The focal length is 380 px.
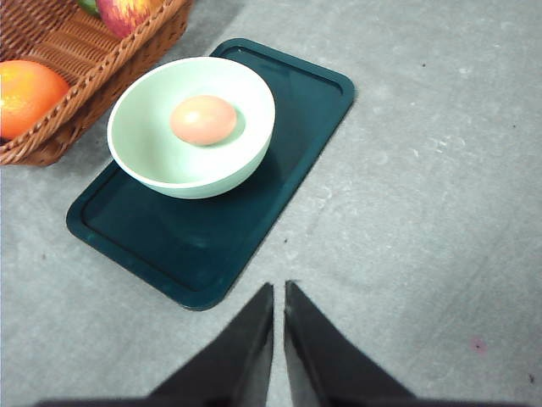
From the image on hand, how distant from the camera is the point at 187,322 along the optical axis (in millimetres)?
292

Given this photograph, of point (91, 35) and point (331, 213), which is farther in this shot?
point (91, 35)

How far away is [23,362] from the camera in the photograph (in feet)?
0.937

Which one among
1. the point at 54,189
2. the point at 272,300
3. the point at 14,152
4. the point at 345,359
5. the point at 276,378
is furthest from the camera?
the point at 54,189

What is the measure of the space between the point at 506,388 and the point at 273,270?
0.590 ft

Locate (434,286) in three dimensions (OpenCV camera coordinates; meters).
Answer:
(0.119, 0.064, 0.293)

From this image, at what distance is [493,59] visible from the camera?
397 millimetres

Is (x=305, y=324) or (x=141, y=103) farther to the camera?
(x=141, y=103)

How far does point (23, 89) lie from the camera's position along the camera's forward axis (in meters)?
0.329

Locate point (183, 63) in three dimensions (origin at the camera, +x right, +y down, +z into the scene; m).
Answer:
(-0.084, -0.123, 0.339)

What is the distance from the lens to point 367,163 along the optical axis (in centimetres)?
34.8

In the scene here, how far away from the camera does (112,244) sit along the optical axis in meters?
0.319

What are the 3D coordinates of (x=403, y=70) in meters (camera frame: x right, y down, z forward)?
(0.129, -0.136, 0.398)

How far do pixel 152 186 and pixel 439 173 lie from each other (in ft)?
0.795

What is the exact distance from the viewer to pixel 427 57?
1.326ft

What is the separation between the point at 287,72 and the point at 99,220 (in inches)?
9.24

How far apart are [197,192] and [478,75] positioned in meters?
0.305

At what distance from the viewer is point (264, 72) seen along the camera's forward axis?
40.5 cm

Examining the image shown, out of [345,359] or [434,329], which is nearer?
[345,359]

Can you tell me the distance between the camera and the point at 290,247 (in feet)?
1.035

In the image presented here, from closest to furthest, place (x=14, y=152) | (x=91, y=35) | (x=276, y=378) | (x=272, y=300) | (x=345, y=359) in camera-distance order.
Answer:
(x=345, y=359) < (x=272, y=300) < (x=276, y=378) < (x=14, y=152) < (x=91, y=35)

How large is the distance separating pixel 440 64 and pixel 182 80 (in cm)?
26.2

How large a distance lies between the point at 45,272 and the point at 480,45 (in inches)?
18.61
